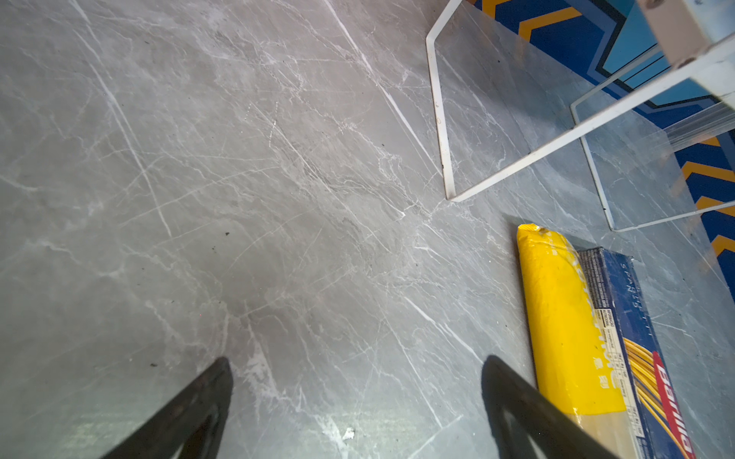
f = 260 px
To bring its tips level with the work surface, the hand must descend 8.2 cm.
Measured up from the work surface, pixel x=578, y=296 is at 3.1 cm.
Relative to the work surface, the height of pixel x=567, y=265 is 3.0 cm.
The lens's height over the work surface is 18.0 cm.
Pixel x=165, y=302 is 0.0 cm above the work surface.
